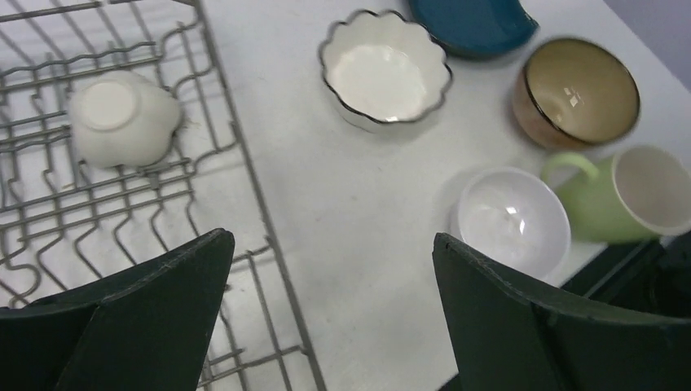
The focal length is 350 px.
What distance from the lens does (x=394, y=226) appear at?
361 mm

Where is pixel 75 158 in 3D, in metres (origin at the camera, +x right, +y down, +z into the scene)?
(-0.259, -0.040, 0.337)

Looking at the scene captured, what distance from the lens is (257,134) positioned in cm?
37.1

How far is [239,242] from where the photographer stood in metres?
0.34

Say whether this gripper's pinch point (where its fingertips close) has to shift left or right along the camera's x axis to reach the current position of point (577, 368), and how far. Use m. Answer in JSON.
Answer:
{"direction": "right", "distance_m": 0.044}

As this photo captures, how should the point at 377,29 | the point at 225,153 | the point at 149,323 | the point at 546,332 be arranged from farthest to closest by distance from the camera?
1. the point at 377,29
2. the point at 225,153
3. the point at 149,323
4. the point at 546,332

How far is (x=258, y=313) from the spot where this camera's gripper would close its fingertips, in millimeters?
203

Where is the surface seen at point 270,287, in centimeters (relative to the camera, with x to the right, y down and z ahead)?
(-6.8, 8.2, 32.7)

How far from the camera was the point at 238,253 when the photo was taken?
1.092 feet

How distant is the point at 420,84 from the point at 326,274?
0.786 ft

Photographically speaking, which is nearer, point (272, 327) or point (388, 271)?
point (272, 327)

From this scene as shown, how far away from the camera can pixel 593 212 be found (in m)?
0.32

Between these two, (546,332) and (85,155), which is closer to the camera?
(546,332)

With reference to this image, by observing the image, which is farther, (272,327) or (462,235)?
(462,235)

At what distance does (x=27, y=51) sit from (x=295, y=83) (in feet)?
0.91

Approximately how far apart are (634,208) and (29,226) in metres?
0.56

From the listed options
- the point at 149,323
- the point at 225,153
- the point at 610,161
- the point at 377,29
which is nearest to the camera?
the point at 149,323

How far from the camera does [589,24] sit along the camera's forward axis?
19.10 inches

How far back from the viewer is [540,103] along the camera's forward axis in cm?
41.7

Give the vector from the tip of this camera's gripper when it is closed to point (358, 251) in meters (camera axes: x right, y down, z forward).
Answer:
(0.020, 0.034, 0.199)

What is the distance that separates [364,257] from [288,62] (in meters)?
0.24

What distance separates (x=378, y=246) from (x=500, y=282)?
0.867 feet

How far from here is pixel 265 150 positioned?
367 mm

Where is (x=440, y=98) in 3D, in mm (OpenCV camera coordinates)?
(100, -104, 362)

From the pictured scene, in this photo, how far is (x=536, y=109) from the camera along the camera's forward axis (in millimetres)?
350

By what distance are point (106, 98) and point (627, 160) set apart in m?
0.47

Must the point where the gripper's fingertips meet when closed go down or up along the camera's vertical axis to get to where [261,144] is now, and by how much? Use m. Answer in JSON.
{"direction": "up", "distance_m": 0.075}
